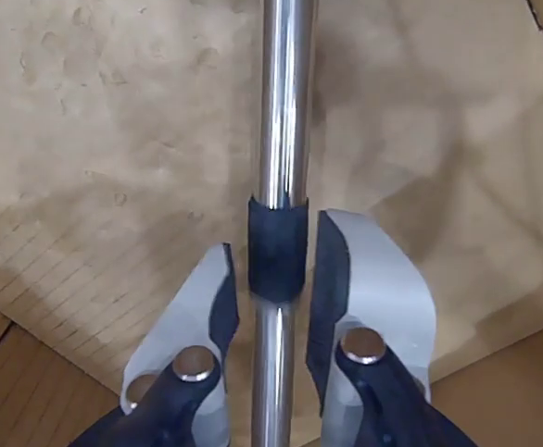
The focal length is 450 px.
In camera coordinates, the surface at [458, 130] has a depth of 144 millimeters.
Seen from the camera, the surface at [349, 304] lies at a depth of 97 millimeters.
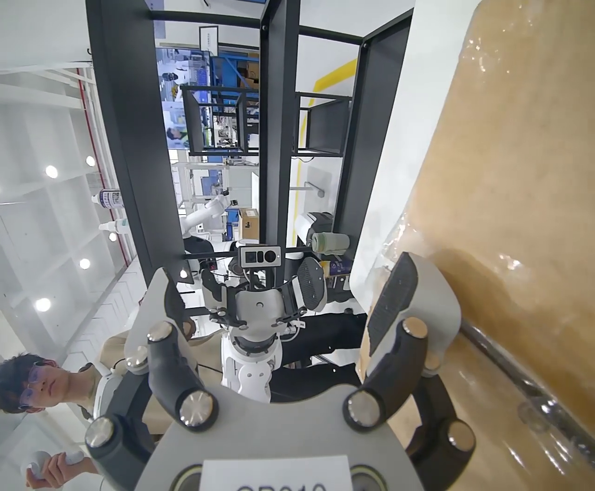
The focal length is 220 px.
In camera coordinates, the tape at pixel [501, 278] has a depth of 75 millimeters.
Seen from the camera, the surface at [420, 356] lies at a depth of 66 millimeters.
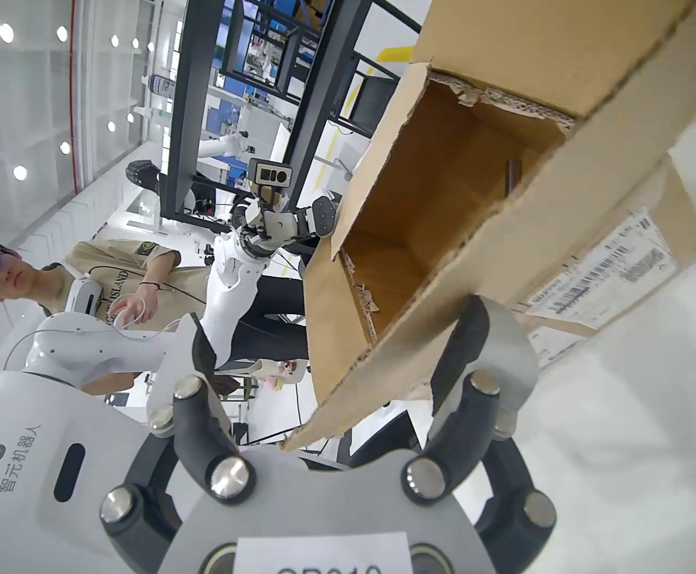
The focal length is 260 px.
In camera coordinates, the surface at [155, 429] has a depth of 73 millimeters.
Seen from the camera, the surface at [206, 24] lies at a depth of 564 millimeters.
